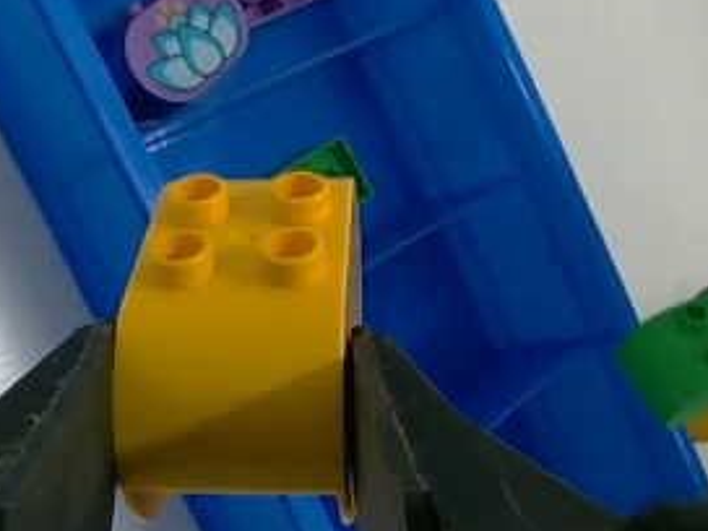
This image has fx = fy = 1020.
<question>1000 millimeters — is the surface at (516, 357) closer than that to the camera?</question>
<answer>yes</answer>
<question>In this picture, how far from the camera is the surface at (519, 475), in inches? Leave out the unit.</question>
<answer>3.6</answer>
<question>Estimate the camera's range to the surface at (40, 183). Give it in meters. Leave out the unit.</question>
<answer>0.373</answer>
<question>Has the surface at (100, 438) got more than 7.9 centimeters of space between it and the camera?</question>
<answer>yes</answer>
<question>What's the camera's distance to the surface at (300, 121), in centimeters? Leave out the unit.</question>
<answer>46.1</answer>
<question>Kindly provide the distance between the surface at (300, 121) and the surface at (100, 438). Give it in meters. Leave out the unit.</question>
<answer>0.347</answer>
